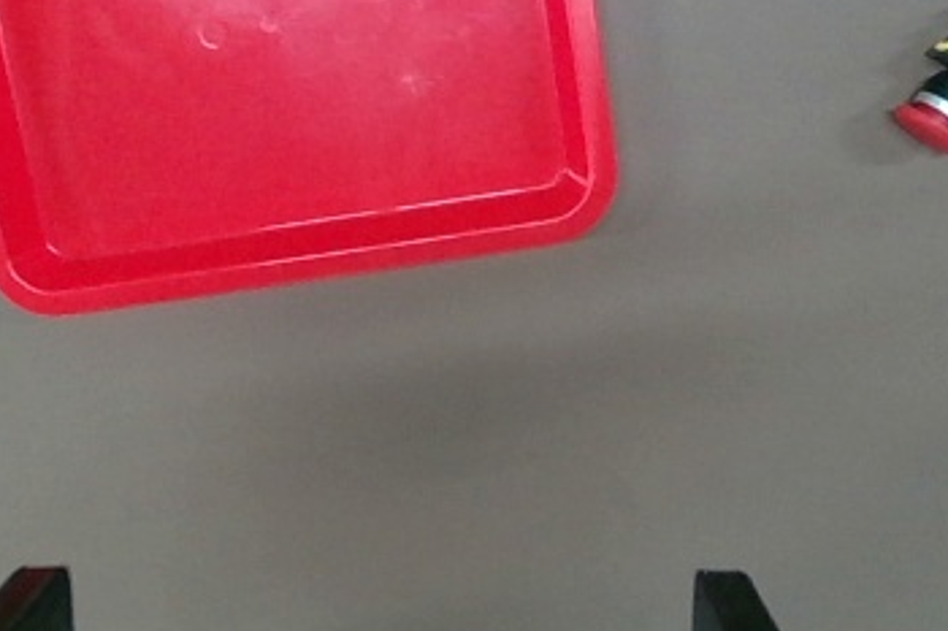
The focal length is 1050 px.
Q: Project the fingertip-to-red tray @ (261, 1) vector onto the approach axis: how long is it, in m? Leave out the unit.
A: 0.391
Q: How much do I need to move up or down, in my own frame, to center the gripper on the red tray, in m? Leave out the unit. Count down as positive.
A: -0.129
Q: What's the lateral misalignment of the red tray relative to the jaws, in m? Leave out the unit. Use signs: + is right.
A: -0.089
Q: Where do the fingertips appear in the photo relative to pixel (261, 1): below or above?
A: below
